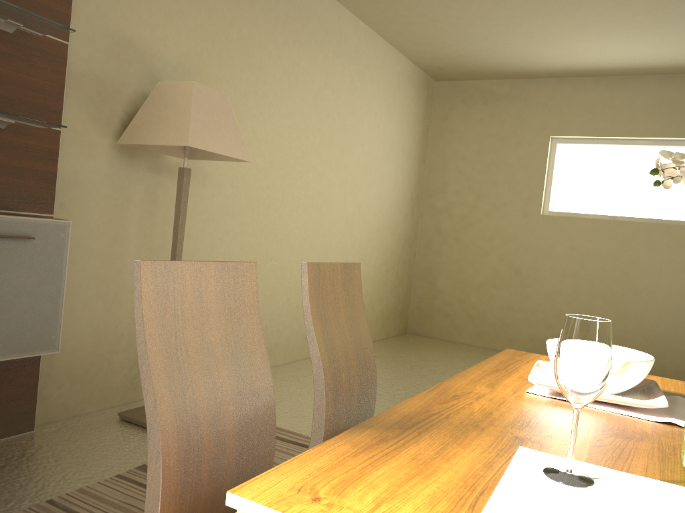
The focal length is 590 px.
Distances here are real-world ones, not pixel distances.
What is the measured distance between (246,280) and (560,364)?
748 mm

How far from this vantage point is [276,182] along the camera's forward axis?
4416 mm

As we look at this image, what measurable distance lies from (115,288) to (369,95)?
10.6ft

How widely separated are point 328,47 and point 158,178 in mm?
2120

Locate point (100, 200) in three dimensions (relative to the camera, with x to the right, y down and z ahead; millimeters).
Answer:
(-1255, -290, 3079)

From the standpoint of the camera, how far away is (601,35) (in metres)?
4.98

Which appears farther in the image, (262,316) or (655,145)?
(655,145)

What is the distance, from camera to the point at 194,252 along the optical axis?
12.2ft

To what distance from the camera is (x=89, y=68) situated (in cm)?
294

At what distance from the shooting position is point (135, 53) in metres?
3.16

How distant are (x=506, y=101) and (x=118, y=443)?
5.40m

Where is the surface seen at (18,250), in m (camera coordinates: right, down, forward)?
(-1.27, -0.02, 2.32)

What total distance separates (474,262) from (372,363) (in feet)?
16.5

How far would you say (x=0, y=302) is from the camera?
2.28 meters

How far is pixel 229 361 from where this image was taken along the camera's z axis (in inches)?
49.4

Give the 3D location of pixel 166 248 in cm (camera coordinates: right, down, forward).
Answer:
(-105, -5, 352)

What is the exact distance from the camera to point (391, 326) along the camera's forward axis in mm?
6638

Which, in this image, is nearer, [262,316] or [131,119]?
[131,119]

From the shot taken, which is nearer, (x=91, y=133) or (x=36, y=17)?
(x=36, y=17)

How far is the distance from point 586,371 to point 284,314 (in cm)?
400

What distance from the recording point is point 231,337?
1281 mm

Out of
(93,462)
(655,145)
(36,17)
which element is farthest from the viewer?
(655,145)

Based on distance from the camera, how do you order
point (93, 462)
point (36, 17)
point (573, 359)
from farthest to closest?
point (93, 462) > point (36, 17) > point (573, 359)
